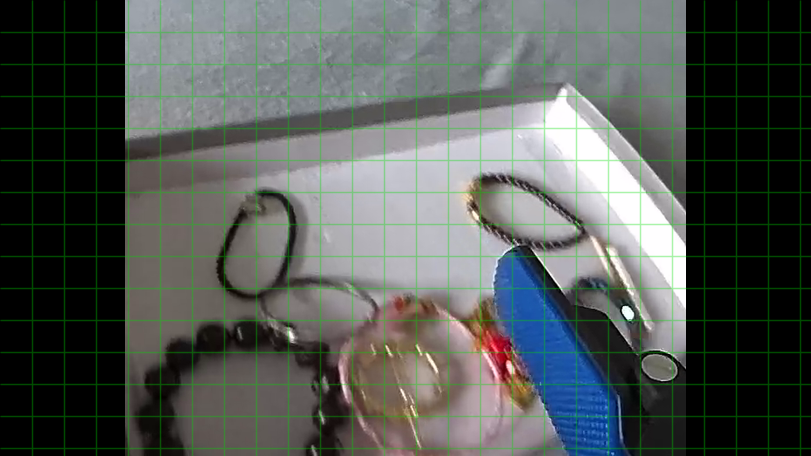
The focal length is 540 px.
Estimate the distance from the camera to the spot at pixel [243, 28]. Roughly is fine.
about 36 cm
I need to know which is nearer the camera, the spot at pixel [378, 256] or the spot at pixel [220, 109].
the spot at pixel [378, 256]
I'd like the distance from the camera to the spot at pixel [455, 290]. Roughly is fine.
about 26 cm
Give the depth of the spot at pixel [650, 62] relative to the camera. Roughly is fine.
about 48 cm
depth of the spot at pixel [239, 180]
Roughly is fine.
about 27 cm
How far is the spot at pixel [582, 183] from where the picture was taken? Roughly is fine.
about 33 cm
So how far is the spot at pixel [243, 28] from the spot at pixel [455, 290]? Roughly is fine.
about 25 cm
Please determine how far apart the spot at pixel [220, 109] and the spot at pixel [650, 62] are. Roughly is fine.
about 41 cm
